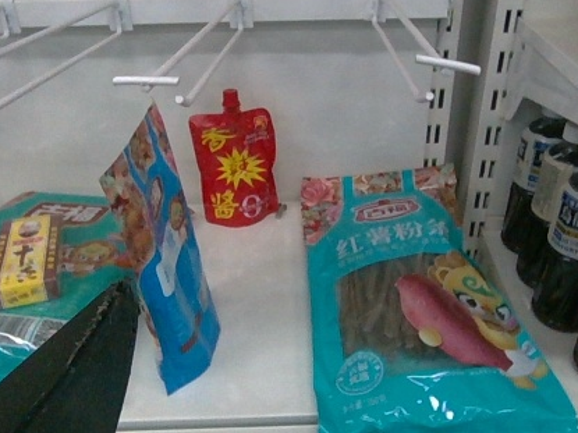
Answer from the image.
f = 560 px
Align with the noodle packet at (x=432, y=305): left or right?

right

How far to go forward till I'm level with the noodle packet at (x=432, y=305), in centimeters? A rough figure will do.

30 centimeters

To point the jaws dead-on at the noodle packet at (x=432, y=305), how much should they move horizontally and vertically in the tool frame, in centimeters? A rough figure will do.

right 10 centimeters, then down 29 centimeters

